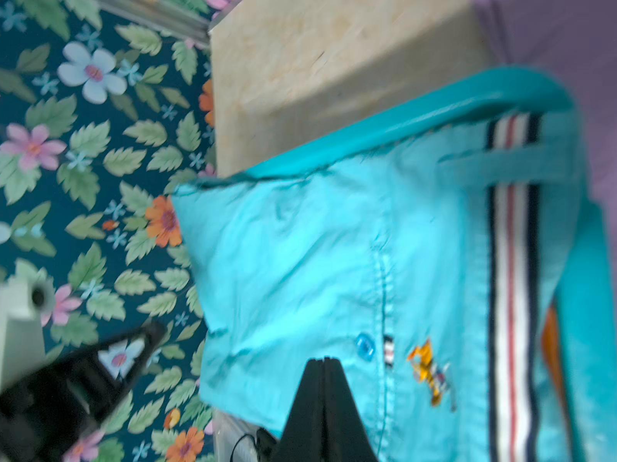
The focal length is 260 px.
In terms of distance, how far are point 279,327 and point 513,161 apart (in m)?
0.201

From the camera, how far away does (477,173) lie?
11.7 cm

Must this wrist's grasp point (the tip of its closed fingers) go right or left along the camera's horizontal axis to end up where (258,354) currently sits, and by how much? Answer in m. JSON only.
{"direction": "left", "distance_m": 0.053}

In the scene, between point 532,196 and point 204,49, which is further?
point 204,49

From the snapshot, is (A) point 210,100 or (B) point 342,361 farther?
(A) point 210,100

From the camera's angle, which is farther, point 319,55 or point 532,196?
point 319,55

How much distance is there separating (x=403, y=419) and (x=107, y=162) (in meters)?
0.573

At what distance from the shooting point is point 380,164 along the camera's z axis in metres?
0.158

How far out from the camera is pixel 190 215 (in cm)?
26.8

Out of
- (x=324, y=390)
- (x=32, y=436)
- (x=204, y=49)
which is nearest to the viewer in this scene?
(x=324, y=390)

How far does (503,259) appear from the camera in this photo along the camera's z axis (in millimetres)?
112

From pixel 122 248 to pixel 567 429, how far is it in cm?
61.9

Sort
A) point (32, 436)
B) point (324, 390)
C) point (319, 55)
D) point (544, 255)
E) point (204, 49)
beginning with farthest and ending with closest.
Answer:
point (204, 49) > point (319, 55) > point (32, 436) > point (544, 255) > point (324, 390)

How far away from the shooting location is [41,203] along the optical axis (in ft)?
1.379

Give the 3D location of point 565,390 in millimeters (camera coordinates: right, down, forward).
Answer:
(104, 60, 105)

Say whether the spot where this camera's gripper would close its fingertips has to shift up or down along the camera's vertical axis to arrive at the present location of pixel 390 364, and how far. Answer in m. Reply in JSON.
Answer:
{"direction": "down", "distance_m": 0.027}

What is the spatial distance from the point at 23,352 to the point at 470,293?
0.296 m

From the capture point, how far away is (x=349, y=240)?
18.2 centimetres

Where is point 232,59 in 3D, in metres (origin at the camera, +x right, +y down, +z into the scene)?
(-0.125, -0.265, 0.426)

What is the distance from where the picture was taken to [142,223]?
1.723 ft

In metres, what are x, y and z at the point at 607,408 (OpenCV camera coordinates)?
(0.111, 0.062, 0.096)

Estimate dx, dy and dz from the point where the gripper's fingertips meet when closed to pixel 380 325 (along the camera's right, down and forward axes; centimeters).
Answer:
(4.2, 0.7, 7.3)

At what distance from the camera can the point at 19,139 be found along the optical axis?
0.392m

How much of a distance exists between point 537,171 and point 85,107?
0.605 metres

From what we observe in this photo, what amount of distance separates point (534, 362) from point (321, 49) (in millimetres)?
327

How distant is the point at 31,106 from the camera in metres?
0.396

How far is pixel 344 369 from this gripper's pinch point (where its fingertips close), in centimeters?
10.8
